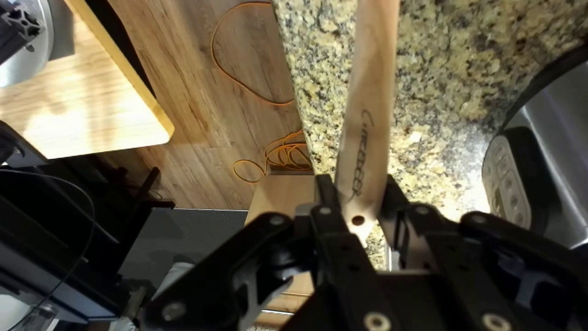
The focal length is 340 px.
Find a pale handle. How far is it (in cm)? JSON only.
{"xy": [369, 110], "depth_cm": 14.1}
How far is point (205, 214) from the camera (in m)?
2.38
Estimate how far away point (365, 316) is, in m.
0.07
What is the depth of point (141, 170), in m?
2.14
